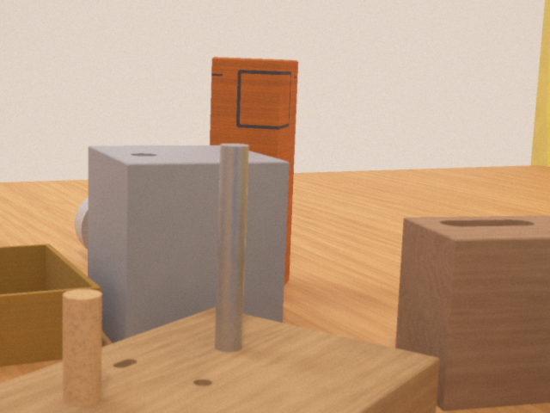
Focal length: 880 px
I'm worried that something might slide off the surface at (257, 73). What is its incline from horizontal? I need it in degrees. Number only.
90
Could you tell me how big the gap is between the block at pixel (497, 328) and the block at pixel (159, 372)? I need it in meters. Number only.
0.007
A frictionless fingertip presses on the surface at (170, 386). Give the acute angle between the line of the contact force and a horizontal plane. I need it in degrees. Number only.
90
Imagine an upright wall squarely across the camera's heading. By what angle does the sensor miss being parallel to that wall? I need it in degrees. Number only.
9
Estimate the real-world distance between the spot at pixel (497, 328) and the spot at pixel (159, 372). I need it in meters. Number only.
0.115
